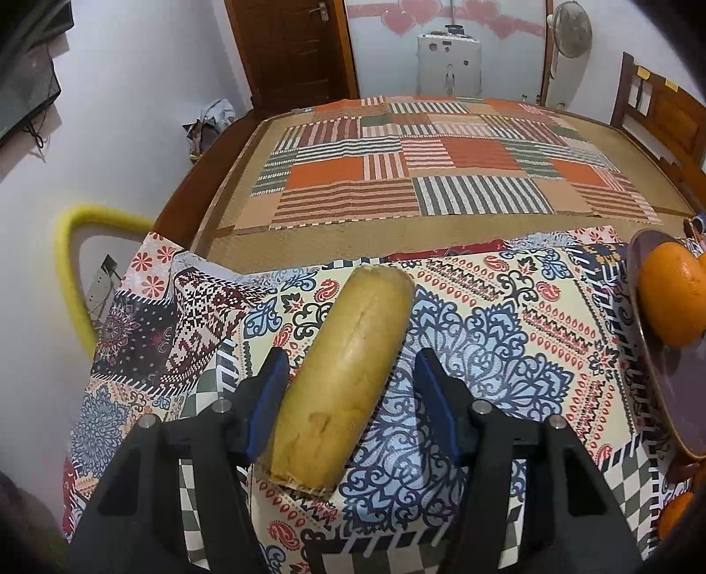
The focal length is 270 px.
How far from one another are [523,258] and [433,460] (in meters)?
0.138

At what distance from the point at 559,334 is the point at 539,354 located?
0.068 feet

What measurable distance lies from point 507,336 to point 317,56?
2.555 meters

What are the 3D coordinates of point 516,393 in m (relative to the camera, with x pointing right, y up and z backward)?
(0.081, -0.055, -0.110)

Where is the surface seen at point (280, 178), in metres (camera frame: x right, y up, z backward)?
(-0.179, 0.259, -0.612)

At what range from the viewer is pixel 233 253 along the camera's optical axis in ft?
1.571

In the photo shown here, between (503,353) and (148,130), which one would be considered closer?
(503,353)

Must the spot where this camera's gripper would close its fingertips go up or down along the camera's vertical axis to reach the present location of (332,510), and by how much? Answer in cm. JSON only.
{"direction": "down", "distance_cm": 6.5}

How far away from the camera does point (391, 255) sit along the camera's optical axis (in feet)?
1.373

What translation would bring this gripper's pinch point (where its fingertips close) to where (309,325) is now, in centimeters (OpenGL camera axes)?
(-2.5, 1.2, -2.1)

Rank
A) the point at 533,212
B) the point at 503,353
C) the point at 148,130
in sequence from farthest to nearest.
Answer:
the point at 148,130 > the point at 533,212 > the point at 503,353

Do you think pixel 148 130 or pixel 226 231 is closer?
pixel 226 231

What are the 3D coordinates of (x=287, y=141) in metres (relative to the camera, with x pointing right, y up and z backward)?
(-0.204, 0.443, -0.745)

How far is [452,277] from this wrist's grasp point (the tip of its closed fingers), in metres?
0.078

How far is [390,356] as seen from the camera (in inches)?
4.36

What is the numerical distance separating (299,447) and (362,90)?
2026 mm

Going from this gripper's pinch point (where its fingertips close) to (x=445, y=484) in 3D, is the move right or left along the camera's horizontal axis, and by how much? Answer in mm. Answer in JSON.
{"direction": "right", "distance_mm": 41}

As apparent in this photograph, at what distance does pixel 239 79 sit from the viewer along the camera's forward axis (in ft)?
5.908

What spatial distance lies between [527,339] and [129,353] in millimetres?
411

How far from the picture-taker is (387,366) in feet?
0.357

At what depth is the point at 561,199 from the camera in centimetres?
44.8

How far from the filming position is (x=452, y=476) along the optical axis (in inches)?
3.63

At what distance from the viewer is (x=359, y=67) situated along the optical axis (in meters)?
1.394

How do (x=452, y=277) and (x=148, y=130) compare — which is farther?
(x=148, y=130)

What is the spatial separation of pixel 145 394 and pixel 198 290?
5.87 inches

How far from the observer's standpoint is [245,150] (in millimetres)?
753

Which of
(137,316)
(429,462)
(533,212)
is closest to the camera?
(429,462)
